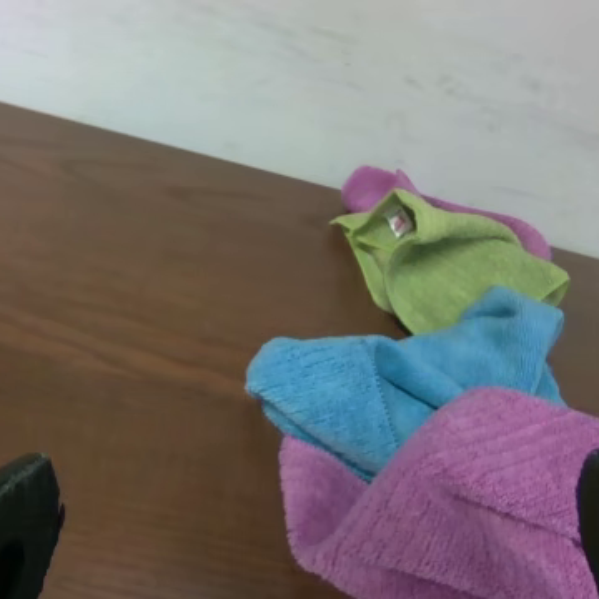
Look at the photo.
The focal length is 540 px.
### hey which is nearer the gripper tips, the purple cloth at (456, 529) or the green cloth at (450, 255)?
the purple cloth

### Work out how far left or right the small white label is from the claw. [mm] A rough figure will do.
70 millimeters right

### How far in the gripper's pointing direction does the small white label lie beyond the fingertips? [mm] A rough figure will do.
approximately 357 millimeters

